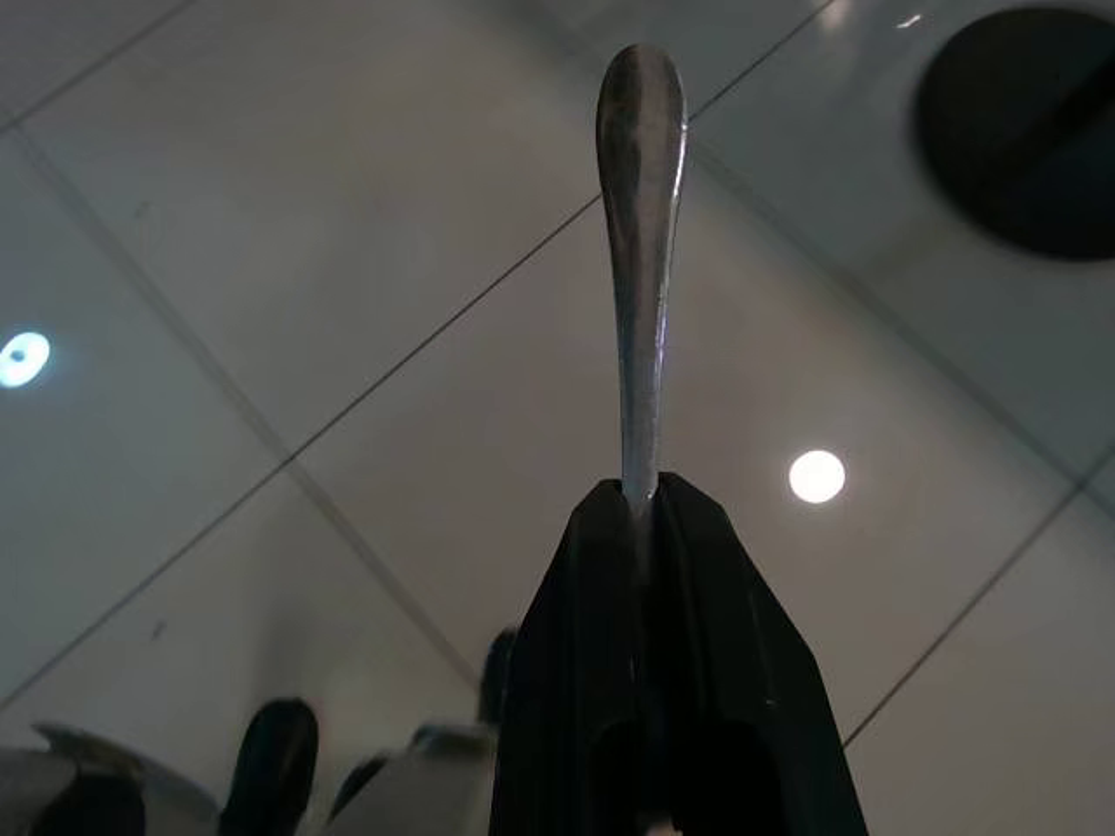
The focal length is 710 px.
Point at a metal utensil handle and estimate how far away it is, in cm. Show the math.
Pixel: (640, 208)
Endpoints: (641, 46), (641, 512)
Size in the image = 512 - 46 = 466 px
Physical size ≈ 6.9 cm
Distance = focal length × physical size / size in the image = 710 × 6.9 / 466 = 10.5 cm
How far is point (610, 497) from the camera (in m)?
0.10
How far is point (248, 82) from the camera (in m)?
0.90
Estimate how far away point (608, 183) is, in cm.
10.6
